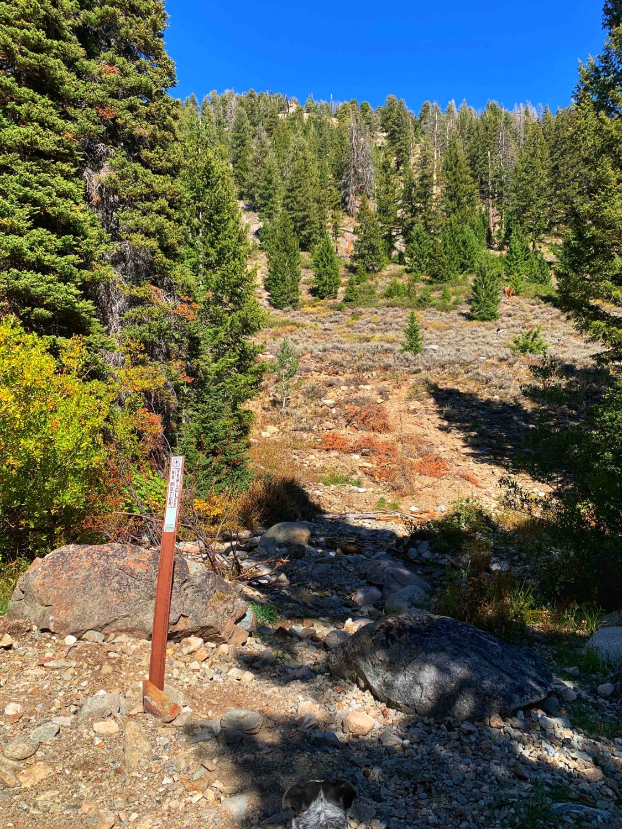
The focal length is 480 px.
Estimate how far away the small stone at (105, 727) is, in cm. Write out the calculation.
Endpoints: (93, 731), (118, 725)
True size: about 20.5 cm
Size in the image = sqrt((118 - 93)^2 + (731 - 725)^2) = 26 px
Depth = focal length * true size / size in the image = 480 * 20.5 / 26 = 378.5 cm
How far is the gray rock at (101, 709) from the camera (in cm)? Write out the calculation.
Endpoints: (77, 714), (121, 701)
True size: about 37.1 cm
Size in the image = sqrt((121 - 77)^2 + (714 - 701)^2) = 46 px
Depth = focal length * true size / size in the image = 480 * 37.1 / 46 = 387.1 cm
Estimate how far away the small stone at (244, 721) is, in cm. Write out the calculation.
Endpoints: (221, 716), (262, 725)
True size: about 34.6 cm
Size in the image = sqrt((262 - 221)^2 + (725 - 716)^2) = 42 px
Depth = focal length * true size / size in the image = 480 * 34.6 / 42 = 395.4 cm
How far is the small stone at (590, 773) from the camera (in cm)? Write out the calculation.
Endpoints: (580, 774), (604, 775)
True size: about 16.9 cm
Size in the image = sqrt((604 - 580)^2 + (775 - 774)^2) = 24 px
Depth = focal length * true size / size in the image = 480 * 16.9 / 24 = 338.0 cm
